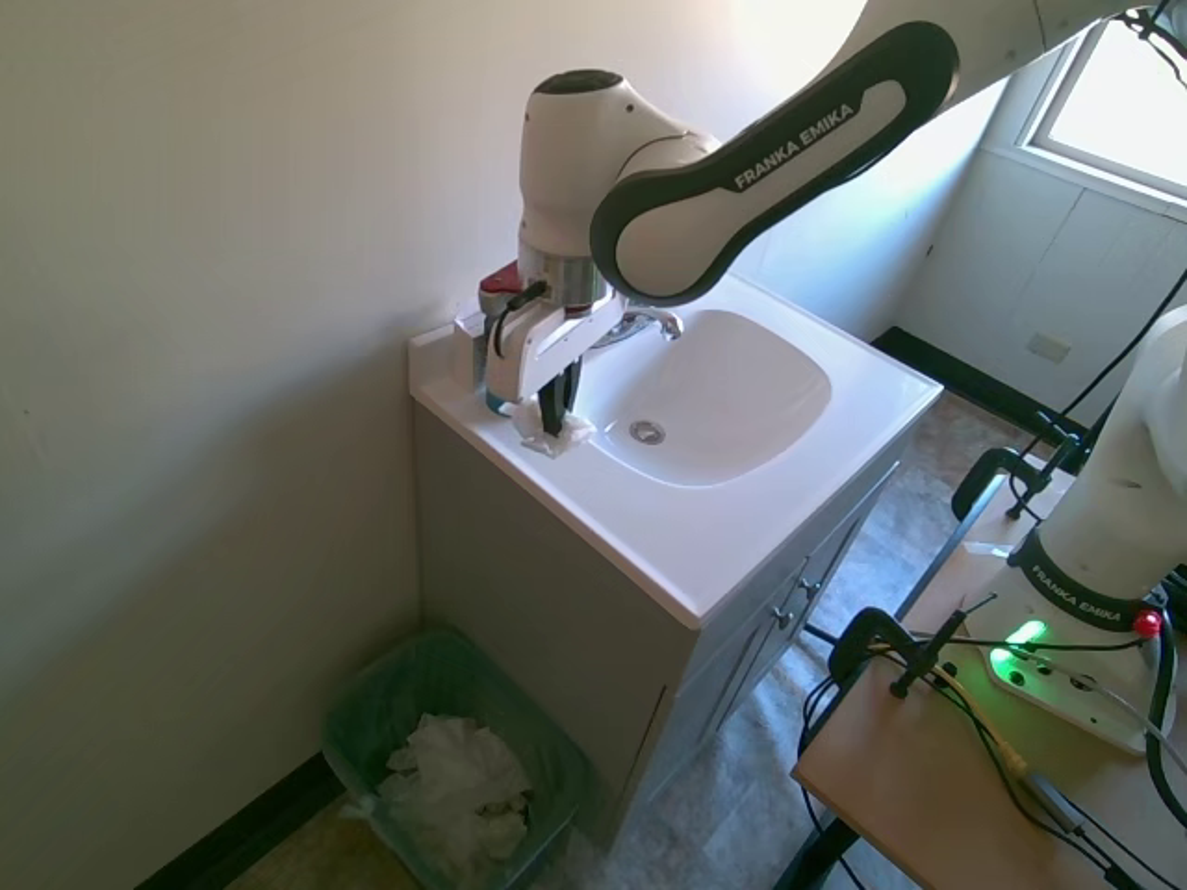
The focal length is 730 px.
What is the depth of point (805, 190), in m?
0.482
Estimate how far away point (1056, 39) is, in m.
0.470
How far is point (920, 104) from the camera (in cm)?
45.2
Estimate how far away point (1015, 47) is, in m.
0.459
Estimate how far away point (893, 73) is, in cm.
44.3
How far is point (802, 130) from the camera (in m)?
0.462
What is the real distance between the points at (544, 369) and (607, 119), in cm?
22.0
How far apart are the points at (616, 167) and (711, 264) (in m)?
0.133
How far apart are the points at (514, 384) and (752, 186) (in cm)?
26.2
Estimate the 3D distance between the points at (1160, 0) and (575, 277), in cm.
42.8
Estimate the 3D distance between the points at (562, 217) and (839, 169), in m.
0.221
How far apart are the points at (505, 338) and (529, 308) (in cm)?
3.7
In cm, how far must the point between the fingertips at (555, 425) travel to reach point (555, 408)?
3.8
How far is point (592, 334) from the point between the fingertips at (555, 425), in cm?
11.4
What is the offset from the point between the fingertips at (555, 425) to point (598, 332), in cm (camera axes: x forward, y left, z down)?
-4.8, -4.6, -9.3
